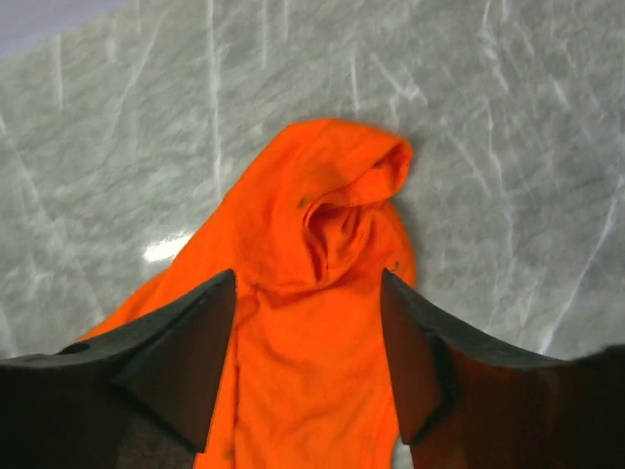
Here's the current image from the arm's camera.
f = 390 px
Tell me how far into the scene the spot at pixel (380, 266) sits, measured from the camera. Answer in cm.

28.5 centimeters

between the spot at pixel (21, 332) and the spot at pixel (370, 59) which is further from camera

The spot at pixel (21, 332)

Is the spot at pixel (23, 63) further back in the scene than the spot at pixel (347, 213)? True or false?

True

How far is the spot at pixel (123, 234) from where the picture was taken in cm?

33.6 centimeters

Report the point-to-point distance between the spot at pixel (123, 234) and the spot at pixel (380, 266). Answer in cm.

22.5 centimeters

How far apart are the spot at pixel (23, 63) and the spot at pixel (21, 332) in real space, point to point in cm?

25.2 centimeters

